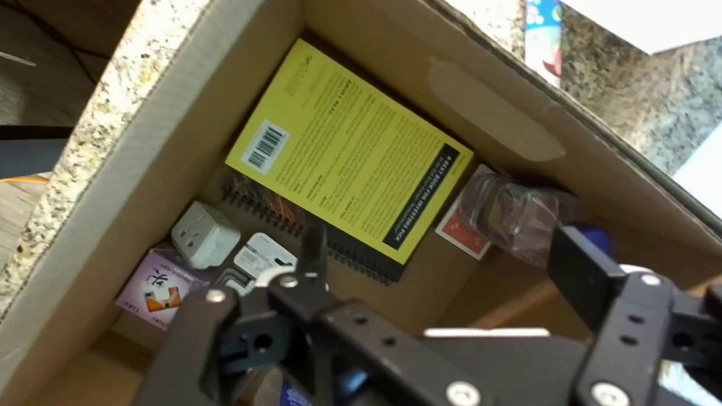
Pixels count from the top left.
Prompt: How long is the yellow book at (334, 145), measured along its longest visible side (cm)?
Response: That's around 20.8 centimetres.

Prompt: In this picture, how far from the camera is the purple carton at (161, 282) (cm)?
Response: 38.3 centimetres, roughly.

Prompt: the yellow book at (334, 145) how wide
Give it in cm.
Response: Roughly 13.7 centimetres.

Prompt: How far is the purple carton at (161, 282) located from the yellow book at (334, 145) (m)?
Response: It comes to 0.206 metres.

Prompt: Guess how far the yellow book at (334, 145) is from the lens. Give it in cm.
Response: Close to 40.5 centimetres.

